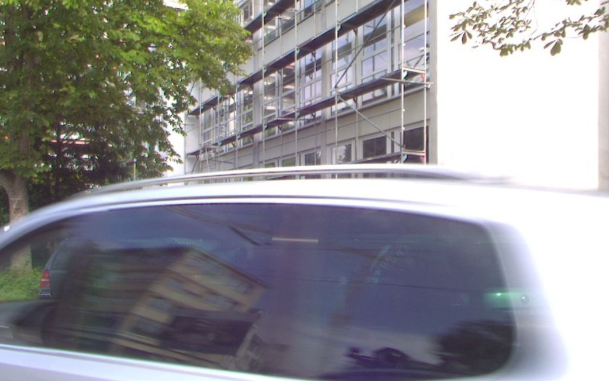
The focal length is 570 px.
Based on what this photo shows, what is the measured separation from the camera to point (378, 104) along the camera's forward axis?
16.9 m

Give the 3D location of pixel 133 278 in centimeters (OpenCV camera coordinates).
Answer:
(-110, 54, 370)

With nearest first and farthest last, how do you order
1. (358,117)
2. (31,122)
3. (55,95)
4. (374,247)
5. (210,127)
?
(374,247) < (31,122) < (55,95) < (358,117) < (210,127)

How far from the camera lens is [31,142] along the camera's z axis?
13.3 meters

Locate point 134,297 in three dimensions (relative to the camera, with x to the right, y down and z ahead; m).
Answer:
(-1.04, 0.63, 3.53)

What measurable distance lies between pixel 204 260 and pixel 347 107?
17.1 metres

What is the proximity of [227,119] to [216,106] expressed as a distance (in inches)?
88.5

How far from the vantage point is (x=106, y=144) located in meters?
18.8

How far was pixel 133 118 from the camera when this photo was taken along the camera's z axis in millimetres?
16175

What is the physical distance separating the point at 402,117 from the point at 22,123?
9.33 m

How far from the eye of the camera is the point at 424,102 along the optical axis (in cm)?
1501

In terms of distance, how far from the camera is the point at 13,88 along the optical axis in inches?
524

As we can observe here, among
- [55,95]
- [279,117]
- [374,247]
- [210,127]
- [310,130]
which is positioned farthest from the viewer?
[210,127]

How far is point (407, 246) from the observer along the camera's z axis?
1.42 m

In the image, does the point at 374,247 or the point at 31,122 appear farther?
the point at 31,122

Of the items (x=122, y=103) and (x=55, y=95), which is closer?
(x=55, y=95)

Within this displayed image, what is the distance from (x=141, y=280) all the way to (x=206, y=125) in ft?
90.5

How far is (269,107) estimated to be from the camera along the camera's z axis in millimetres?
24329

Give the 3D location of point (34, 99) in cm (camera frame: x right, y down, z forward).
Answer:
(-569, -182, 1248)

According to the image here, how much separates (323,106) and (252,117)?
10.1 meters

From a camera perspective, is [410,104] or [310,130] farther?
[310,130]

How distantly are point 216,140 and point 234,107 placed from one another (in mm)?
1788

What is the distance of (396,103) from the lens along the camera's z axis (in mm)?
16056
